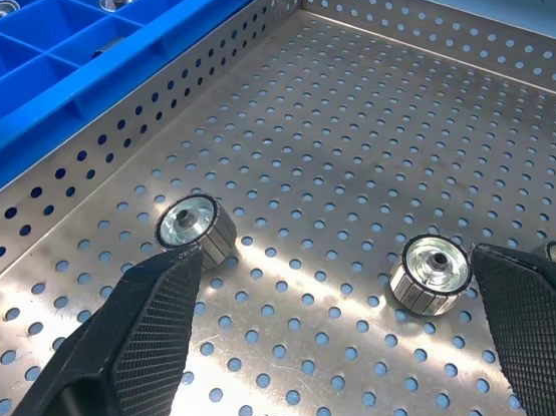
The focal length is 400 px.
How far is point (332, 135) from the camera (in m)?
0.30
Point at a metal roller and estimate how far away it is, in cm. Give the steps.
Pixel: (432, 273)
Opposite edges: (412, 311), (449, 241)
Size in the image = √((449 - 412)² + (311 - 241)²) = 79 px
True size ≈ 4.2 cm
Depth = focal length × true size / size in the image = 400 × 4.2 / 79 = 21.3 cm
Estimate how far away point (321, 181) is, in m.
0.28
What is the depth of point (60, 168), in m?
0.22
